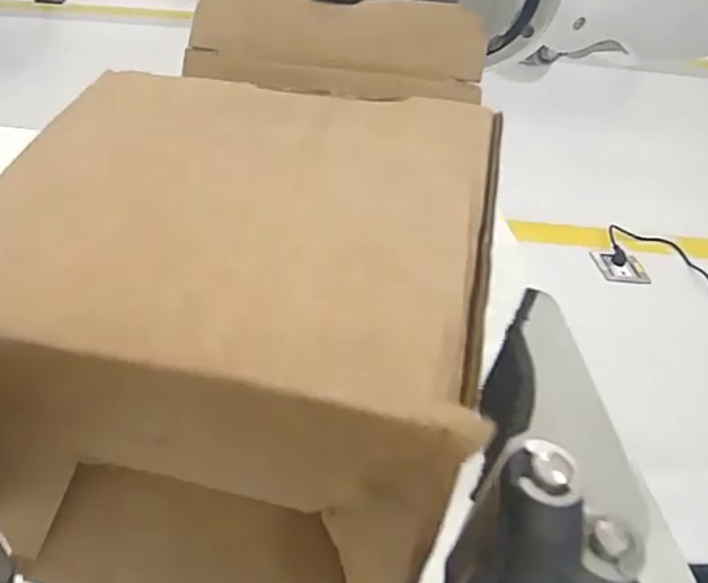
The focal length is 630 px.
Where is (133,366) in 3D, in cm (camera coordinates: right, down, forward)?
(-2.8, 1.0, 7.8)

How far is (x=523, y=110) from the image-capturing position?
2.552 metres

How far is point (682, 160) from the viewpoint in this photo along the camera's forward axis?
2.405m

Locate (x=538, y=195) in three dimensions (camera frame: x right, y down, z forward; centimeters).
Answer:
(55.0, -29.2, 204.9)

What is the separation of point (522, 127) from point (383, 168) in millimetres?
2450

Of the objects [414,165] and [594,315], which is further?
[594,315]

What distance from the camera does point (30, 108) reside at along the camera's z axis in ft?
6.226

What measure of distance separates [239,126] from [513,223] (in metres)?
1.860

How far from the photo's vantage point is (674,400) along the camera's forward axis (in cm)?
147.1

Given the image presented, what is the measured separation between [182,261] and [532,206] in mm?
1996

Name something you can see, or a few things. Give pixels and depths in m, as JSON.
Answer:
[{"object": "carton", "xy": [228, 225], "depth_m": 0.100}]

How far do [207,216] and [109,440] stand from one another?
0.038 metres

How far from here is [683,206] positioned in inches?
84.38

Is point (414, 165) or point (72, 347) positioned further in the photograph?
point (414, 165)

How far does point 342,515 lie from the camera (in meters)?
0.091

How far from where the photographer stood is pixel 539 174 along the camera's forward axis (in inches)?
84.86

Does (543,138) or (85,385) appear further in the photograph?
(543,138)

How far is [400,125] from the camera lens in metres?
0.127
